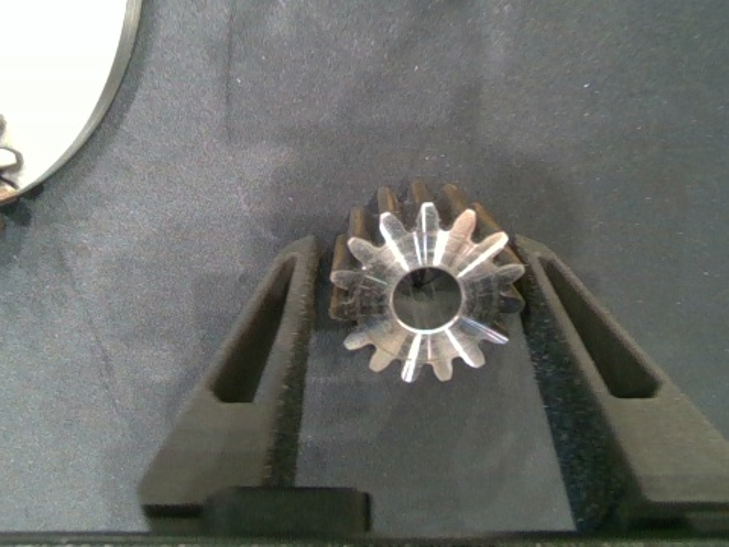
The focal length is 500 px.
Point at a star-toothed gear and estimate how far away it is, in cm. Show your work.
Location: (426, 294)
Edges: (331, 281), (515, 281)
Apparent size = 515 − 331 = 184 px
Physical size ≈ 3.8 cm
Depth = focal length × physical size / apparent size = 500 × 3.8 / 184 = 10.3 cm
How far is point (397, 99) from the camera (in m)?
0.112
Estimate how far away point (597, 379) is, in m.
0.079
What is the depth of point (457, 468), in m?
0.153
